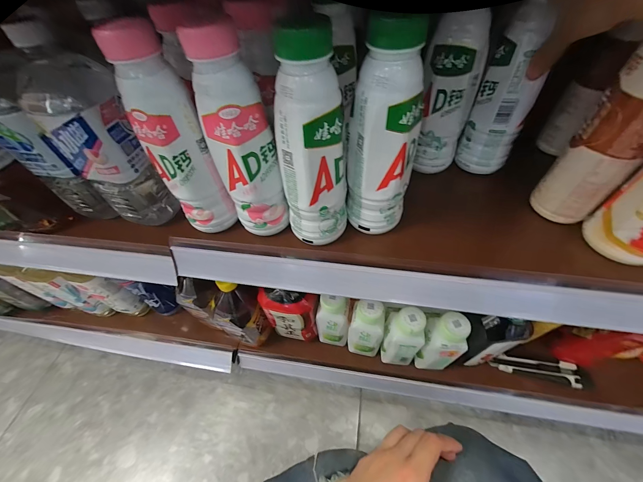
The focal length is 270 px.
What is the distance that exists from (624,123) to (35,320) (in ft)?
3.70

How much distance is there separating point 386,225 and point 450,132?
0.473 ft

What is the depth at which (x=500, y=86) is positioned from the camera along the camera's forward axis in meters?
0.29

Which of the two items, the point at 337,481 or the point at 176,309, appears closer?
the point at 337,481

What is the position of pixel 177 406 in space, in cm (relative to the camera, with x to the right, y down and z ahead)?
(-34.9, 39.9, 65.3)

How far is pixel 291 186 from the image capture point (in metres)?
0.25

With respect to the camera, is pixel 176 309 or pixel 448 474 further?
pixel 176 309

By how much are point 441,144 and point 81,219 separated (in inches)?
21.61

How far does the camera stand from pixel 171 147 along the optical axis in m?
0.24

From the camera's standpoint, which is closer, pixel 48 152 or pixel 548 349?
pixel 48 152

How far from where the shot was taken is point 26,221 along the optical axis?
16.22 inches

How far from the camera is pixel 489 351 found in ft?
1.34

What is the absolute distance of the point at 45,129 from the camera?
265mm

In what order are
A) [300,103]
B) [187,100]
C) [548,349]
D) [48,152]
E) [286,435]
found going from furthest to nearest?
1. [286,435]
2. [548,349]
3. [48,152]
4. [187,100]
5. [300,103]

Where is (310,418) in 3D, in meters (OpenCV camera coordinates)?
(-0.025, 0.409, 0.624)

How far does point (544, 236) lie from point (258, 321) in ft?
1.42

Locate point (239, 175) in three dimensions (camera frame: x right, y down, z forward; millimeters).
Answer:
(-76, -61, 252)

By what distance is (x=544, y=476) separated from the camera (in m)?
0.54

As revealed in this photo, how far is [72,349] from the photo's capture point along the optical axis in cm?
80.4

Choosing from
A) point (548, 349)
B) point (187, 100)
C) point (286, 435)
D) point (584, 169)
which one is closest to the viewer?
point (187, 100)

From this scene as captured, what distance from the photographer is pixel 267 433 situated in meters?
0.61

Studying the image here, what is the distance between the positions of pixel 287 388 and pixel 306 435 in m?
0.12

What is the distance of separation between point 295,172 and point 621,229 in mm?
313
